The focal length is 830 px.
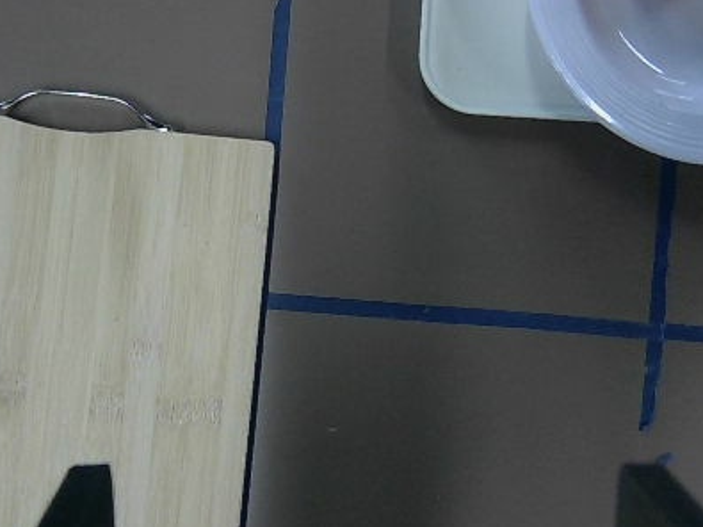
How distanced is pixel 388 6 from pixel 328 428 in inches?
10.13

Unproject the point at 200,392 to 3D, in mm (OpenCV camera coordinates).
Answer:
(-88, 75, 481)

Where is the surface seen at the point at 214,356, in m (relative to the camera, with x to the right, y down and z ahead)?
(-0.080, 0.055, 0.481)

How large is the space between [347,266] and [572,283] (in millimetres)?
136

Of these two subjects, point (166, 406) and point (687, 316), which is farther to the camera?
point (687, 316)

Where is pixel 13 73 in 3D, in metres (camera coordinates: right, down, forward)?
(-0.202, -0.113, 0.473)

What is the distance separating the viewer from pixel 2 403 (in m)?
0.469

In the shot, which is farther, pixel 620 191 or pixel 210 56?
pixel 620 191

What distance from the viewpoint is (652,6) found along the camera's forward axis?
20.28 inches

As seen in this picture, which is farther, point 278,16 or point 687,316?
point 687,316

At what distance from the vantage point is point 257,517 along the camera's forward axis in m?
0.500

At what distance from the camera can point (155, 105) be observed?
19.04 inches

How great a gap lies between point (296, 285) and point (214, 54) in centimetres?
14.8

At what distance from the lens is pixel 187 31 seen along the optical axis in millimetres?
484

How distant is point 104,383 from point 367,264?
170mm

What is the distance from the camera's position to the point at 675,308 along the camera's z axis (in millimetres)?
521

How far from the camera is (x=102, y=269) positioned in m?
0.472

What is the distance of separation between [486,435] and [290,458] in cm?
11.8

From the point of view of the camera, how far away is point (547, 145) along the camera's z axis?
0.512 meters

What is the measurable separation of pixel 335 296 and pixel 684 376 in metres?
0.215

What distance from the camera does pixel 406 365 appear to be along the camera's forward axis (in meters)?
0.505
